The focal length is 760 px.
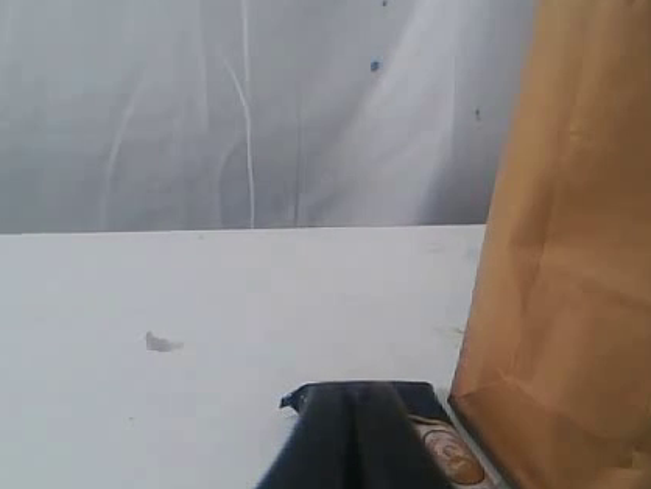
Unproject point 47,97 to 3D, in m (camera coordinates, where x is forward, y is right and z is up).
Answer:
(0.667, -0.239, 0.127)

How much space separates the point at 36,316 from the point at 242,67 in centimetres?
30.0

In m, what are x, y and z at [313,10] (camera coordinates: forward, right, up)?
(0.682, -0.010, 0.209)

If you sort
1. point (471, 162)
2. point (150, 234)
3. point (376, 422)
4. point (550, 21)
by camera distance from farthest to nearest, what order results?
point (471, 162) > point (150, 234) > point (550, 21) > point (376, 422)

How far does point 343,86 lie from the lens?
72.2cm

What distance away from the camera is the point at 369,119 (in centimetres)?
74.0

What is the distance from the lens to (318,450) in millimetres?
94

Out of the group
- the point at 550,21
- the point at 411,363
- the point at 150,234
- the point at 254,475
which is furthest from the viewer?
the point at 150,234

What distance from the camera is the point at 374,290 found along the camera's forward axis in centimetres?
58.7

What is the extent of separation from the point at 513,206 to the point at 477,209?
46.7cm

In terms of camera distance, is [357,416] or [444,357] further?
[444,357]

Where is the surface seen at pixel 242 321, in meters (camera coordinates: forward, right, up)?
(0.525, -0.057, -0.053)

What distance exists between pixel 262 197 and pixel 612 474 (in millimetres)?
491

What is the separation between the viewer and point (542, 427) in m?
0.358

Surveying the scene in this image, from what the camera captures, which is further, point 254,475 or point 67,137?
point 67,137

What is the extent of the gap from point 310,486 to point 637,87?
0.768 feet

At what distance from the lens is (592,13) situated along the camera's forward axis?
277mm

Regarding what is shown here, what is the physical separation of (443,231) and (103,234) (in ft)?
0.992

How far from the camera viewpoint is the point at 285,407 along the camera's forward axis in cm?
43.7

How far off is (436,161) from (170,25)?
0.287 m

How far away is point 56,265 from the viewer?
56.7 cm

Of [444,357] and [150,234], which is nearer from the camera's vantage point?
[444,357]

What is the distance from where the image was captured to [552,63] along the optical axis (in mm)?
300
